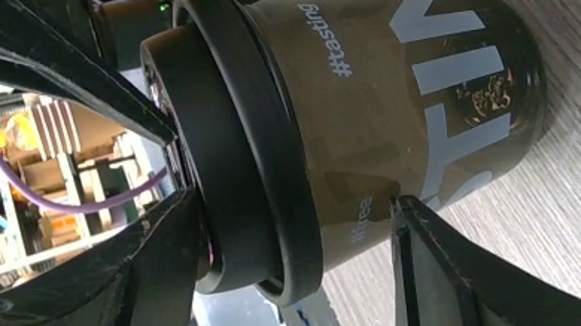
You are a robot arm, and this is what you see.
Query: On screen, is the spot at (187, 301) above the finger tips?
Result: No.
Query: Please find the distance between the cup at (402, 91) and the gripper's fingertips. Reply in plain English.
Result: Something like 3.9 centimetres.
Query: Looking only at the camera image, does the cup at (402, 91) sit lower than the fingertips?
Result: No.
